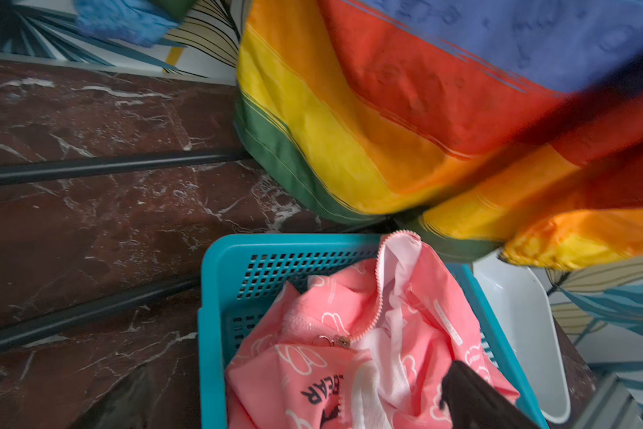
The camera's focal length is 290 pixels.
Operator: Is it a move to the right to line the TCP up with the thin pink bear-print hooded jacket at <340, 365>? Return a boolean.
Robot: true
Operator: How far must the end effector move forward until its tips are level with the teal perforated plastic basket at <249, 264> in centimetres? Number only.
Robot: 18.0
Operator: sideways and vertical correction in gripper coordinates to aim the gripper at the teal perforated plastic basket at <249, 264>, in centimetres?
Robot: left by 5.1 and down by 9.5
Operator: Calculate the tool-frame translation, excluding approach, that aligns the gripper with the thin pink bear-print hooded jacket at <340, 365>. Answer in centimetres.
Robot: right by 3.0 and down by 11.0
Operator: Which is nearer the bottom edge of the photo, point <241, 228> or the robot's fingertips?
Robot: the robot's fingertips
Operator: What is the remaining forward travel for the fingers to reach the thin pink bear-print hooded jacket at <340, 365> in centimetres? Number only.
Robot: 8.3
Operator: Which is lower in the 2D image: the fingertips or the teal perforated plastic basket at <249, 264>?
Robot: the fingertips
